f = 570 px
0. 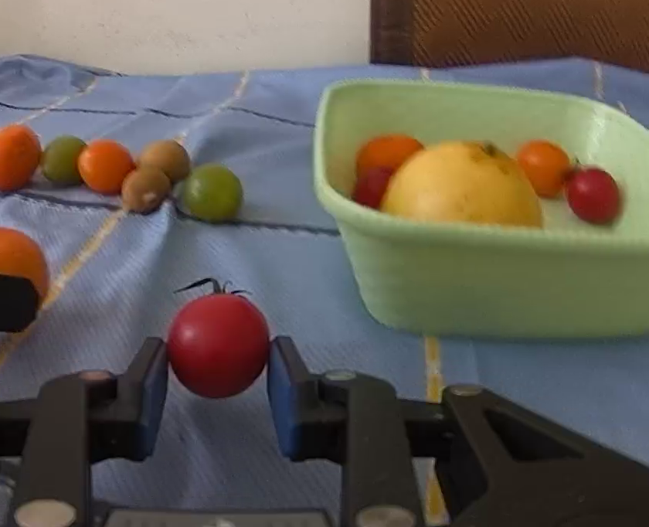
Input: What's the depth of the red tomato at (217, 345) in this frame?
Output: 13.6 cm
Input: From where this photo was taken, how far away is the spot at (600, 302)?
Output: 18.8 cm
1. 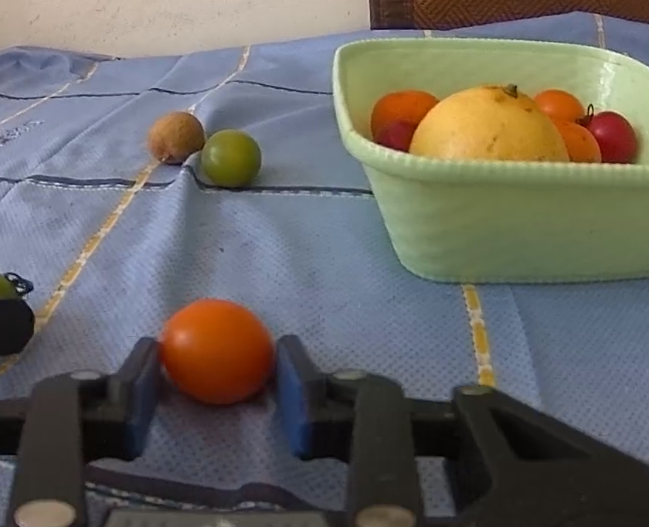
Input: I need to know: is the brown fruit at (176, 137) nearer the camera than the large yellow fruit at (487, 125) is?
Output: nope
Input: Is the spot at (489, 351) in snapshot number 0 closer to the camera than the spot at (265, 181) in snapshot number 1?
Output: yep
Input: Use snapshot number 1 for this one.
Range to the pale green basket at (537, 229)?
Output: 17.9 cm
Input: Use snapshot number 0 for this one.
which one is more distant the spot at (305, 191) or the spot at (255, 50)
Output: the spot at (255, 50)
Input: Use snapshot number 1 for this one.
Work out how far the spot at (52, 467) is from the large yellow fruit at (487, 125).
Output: 16.7 cm
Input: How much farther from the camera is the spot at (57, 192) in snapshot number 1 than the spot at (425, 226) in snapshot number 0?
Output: 10.2 cm
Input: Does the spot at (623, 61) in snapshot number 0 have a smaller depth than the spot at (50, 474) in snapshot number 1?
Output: nope
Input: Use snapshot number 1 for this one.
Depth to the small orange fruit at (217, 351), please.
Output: 13.6 cm
